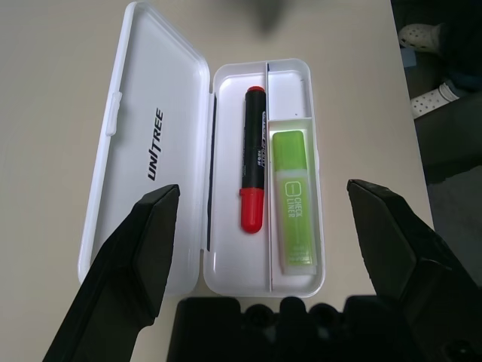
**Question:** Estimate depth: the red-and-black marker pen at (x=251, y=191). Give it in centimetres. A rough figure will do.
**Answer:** 23 cm

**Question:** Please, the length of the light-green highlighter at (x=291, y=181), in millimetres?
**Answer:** 113 mm

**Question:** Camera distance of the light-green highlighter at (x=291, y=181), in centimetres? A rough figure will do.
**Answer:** 23 cm

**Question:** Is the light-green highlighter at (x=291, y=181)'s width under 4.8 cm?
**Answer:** Yes

